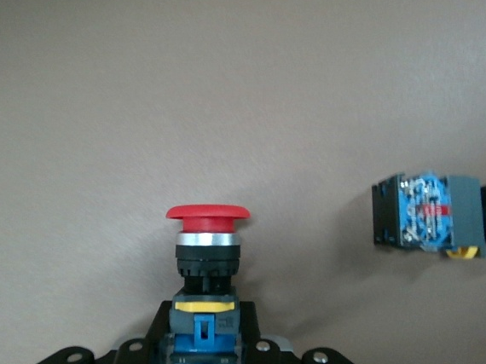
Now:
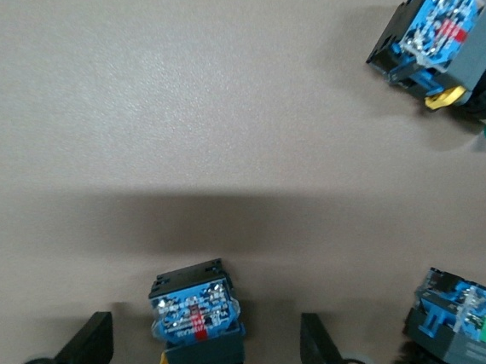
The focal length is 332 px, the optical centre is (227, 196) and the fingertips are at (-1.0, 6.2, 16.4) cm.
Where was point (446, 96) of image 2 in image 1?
[465, 252]
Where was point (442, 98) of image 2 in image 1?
[462, 255]
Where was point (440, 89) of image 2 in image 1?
[455, 250]
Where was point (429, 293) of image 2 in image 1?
out of view
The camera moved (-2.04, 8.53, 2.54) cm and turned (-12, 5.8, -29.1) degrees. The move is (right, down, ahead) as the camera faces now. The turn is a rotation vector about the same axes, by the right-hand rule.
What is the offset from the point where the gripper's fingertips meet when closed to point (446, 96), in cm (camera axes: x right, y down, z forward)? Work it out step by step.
In image 1: (465, 252)
Lens distortion: small
Corrected for the turn = (465, 252) rotated by (12, -5.8, 29.1) degrees = (375, 273)
Disparity in y = 273 - 96 = 177 px
Pixels from centre = 273 - 196 = 77 px
Depth = (focal length * move down - pixels from centre * move ahead) / disparity = (332 * 8.53 - 77 * 2.54) / 177 = (2831.96 - 195.58) / 177 = 2636.38 / 177 = 14.9 cm
Right of the camera = (x - centre x) * depth / focal length = (446 - 227) * 14.9 / 332 = 9.8 cm
Down from the camera = (y - centre y) * depth / focal length = (96 - 196) * 14.9 / 332 = -4.5 cm
From the fingertips = (right, down, depth) - fingertips = (9.8, -4.5, 14.9) - (-1.0, 6.2, 16.4) = (10.8, -10.7, -1.5) cm
Between the fingers? no
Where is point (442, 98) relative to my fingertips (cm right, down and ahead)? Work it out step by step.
In image 1: (462, 255)
Lens distortion: small
Corrected for the turn = (462, 255) rotated by (12, -5.8, 29.1) degrees = (372, 274)
Disparity in y = 274 - 98 = 176 px
Pixels from centre = 274 - 196 = 78 px
Depth = (focal length * move down - pixels from centre * move ahead) / disparity = (332 * 8.53 - 78 * 2.54) / 176 = (2831.96 - 198.12) / 176 = 2633.84 / 176 = 15.0 cm
Right of the camera: about 9.9 cm
Down from the camera: about -4.5 cm
From the fingertips = (right, down, depth) - fingertips = (9.9, -4.5, 15.0) - (-1.0, 6.2, 16.4) = (10.9, -10.7, -1.4) cm
Between the fingers? no
